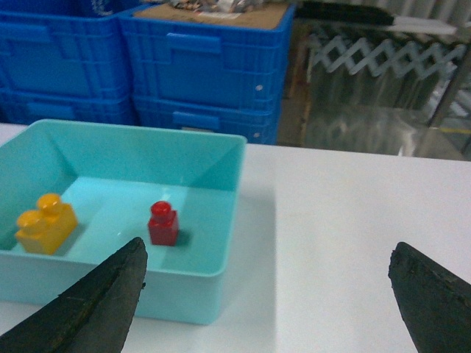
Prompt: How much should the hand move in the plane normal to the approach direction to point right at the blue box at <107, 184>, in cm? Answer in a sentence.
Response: To center the blue box at <107, 184> on the tool axis, the gripper moves 23.0 centimetres left and 17.3 centimetres down.

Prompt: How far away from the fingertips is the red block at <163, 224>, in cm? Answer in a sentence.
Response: The red block at <163, 224> lies roughly 28.9 centimetres from the fingertips.

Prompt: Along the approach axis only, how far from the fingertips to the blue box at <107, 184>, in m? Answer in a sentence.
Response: Only counting the approach direction, the blue box at <107, 184> is forward of the fingertip plane by 0.340 metres.

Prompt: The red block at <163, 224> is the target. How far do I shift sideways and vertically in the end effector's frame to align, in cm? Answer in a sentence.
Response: The in-plane displacement from the gripper axis to the red block at <163, 224> amounts to 10.7 centimetres left and 15.9 centimetres down.

